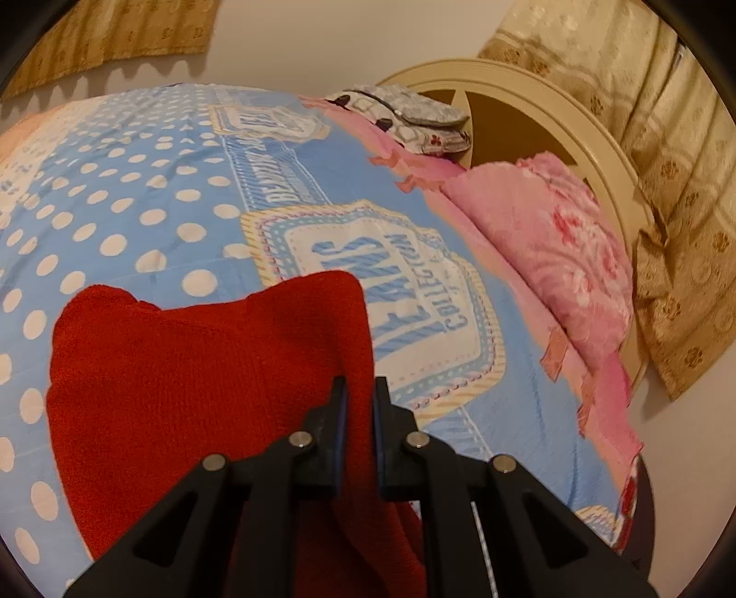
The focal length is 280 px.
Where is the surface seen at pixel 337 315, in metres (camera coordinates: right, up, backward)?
(-0.010, 0.000, -0.126)

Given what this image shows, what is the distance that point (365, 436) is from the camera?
9.9cm

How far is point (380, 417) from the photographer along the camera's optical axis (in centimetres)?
9.0

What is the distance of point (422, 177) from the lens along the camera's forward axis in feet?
2.079

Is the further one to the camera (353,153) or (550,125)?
(550,125)

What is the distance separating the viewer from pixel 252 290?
0.236m

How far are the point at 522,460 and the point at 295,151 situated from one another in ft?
1.945

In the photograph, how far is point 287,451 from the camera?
7.2 centimetres

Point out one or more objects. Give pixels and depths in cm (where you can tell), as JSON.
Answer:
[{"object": "bed", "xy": [152, 193], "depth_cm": 25.1}, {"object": "grey patterned cushion", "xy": [405, 115], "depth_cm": 81.8}, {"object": "fluffy pink floral pillow", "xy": [552, 238], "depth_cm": 50.6}, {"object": "cream arched headboard", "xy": [543, 96]}]

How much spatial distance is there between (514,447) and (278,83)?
2.107 m

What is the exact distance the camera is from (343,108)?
0.931 metres

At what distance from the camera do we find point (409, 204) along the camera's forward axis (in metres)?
0.483

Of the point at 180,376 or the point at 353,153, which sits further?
the point at 353,153

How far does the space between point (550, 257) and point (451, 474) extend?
603 mm

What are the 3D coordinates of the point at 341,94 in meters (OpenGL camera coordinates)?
(-0.078, 0.978, -0.966)

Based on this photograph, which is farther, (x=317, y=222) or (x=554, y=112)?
(x=554, y=112)

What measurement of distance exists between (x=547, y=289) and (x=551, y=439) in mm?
341

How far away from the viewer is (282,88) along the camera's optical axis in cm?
137.7
